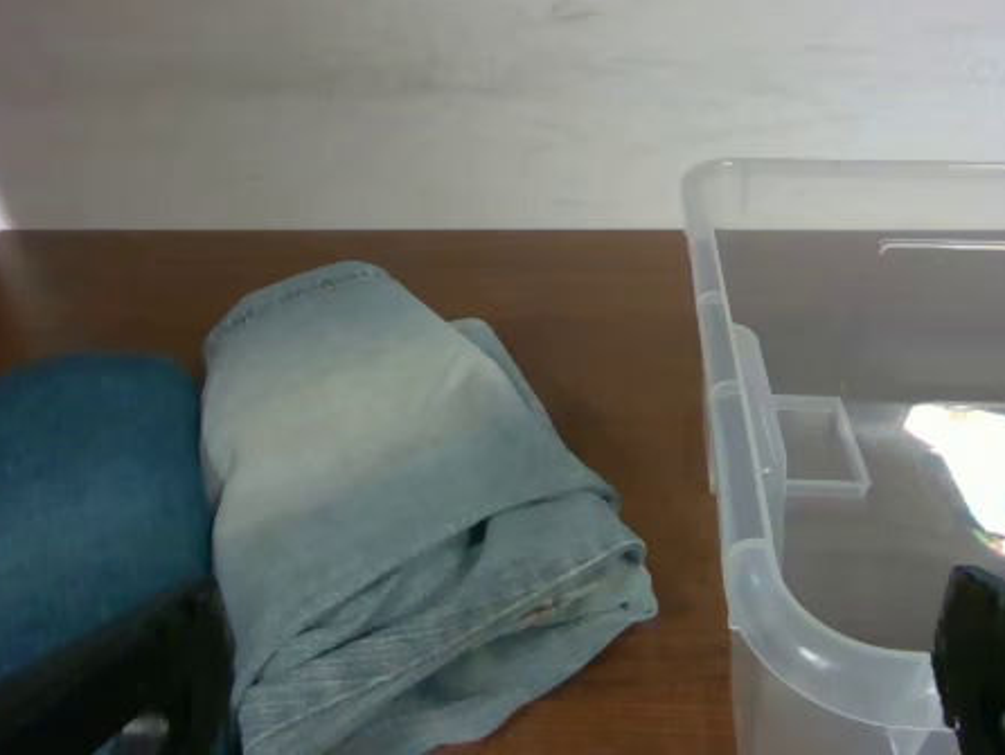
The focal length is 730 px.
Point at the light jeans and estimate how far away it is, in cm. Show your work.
Location: (431, 553)
Opposite edges: (215, 529), (599, 479)
Size in pixels = sqrt((599 - 215)^2 + (529 - 479)^2) = 387 px
True size ≈ 15.1 cm
Depth = focal length * true size / size in pixels = 730 * 15.1 / 387 = 28.5 cm
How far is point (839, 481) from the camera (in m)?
0.355
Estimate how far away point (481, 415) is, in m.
0.320
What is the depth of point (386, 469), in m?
0.295
